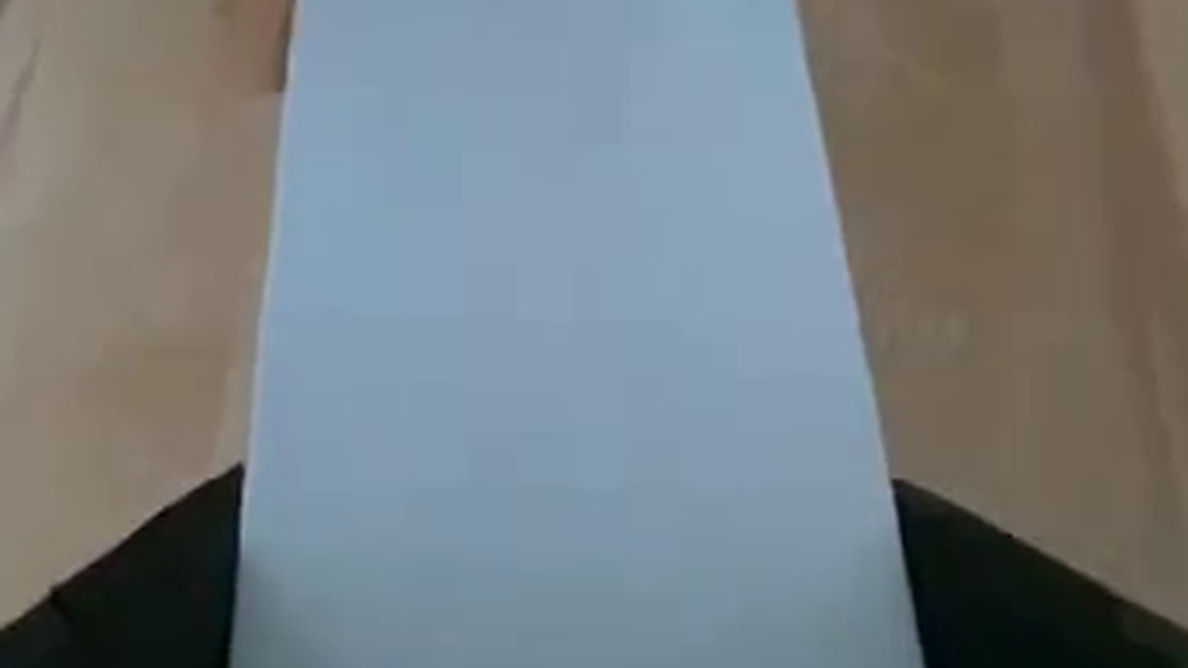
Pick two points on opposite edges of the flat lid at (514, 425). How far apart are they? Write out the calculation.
Real size ≈ 4.7 cm
Endpoints: (253, 425), (879, 425)
Size in the image = 879 − 253 = 626 px
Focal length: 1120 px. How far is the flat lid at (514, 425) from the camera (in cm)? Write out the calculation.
Distance = focal length × real size ÷ size in the image = 1120 × 4.7 ÷ 626 = 8.4 cm
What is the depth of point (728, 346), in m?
0.09
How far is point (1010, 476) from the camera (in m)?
0.13
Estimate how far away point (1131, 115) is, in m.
0.15
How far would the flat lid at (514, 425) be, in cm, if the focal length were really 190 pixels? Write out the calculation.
Distance = focal length × real size ÷ size in the image = 190 × 4.7 ÷ 626 = 1.4 cm
